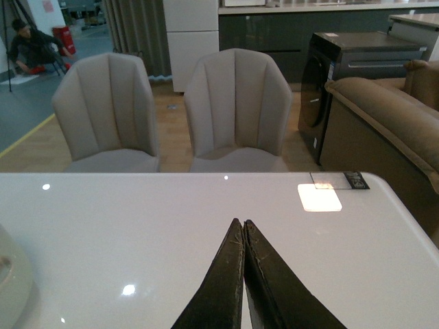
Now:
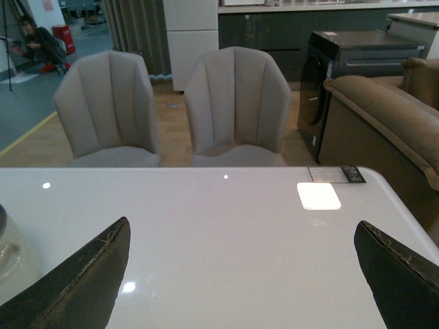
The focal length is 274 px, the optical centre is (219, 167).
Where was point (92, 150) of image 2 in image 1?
[91, 153]
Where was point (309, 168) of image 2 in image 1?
[310, 174]
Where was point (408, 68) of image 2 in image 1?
[410, 70]
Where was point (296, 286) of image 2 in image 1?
hidden
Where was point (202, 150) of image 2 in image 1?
[202, 153]
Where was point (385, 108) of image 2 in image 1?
[388, 111]
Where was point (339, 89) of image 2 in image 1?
[340, 91]
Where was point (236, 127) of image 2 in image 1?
[237, 130]
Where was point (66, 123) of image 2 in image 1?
[64, 126]
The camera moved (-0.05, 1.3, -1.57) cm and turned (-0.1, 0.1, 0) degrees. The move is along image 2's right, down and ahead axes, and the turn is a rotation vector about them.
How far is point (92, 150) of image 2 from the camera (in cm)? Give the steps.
Match in image 1: (91, 153)
Lens distortion: small
Corrected for the turn = (91, 153) rotated by (0.1, -0.1, 0) degrees = (90, 153)
Parallax in y = 153 − 150 = 3 px, too small to triangulate
Depth ≈ 143.3 cm
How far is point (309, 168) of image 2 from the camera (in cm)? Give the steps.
Match in image 1: (310, 174)
Lens distortion: small
Corrected for the turn = (310, 174) rotated by (0.1, -0.1, 0) degrees = (309, 174)
Parallax in y = 174 − 168 = 6 px, too small to triangulate
Depth ≈ 76.4 cm
